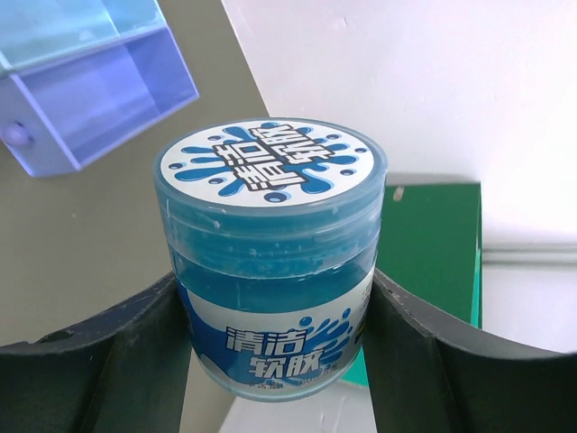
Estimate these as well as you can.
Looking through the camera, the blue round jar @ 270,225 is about 7.7 centimetres away.
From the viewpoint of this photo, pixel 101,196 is 36.2 centimetres away.
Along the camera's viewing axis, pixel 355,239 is 8.8 centimetres out.
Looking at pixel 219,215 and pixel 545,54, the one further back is pixel 545,54.
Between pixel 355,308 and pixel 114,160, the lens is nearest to pixel 355,308.
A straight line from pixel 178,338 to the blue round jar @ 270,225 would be 5.6 centimetres long.
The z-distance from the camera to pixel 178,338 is 10.8 centimetres.
